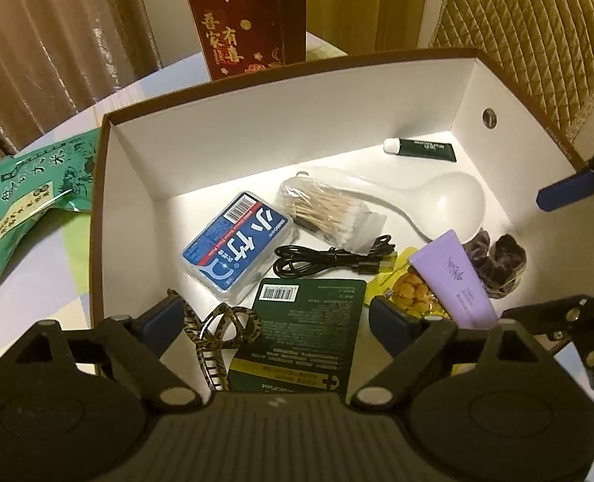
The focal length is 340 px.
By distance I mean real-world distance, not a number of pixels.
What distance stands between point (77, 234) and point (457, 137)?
1.405 feet

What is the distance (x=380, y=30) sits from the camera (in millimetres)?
649

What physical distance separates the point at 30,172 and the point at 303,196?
304mm

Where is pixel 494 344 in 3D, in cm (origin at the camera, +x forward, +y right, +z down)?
(7.6, 5.4, 2.9)

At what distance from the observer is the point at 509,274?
238 millimetres

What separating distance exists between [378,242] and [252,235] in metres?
0.098

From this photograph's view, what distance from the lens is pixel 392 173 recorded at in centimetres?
32.1

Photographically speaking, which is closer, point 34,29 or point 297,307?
point 297,307

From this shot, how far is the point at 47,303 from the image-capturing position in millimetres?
253

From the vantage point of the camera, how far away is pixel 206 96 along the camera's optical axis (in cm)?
22.4

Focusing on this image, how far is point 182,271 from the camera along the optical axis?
273 mm

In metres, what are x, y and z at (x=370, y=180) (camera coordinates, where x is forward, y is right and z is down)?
(0.306, 0.069, -0.056)

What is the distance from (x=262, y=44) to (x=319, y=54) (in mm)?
154

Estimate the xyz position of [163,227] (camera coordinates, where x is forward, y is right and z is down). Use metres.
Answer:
(0.292, -0.123, -0.012)

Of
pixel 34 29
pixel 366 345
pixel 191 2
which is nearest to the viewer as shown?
pixel 366 345

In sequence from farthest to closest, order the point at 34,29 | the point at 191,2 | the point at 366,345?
the point at 34,29 → the point at 191,2 → the point at 366,345

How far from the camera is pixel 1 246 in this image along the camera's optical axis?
0.802 feet

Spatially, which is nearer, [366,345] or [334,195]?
[366,345]

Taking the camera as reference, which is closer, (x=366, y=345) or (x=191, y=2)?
(x=366, y=345)

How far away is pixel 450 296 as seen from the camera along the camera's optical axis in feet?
0.765

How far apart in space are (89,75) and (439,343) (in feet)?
4.306

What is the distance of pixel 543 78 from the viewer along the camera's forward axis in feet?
1.629

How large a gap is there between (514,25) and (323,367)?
74.0 cm
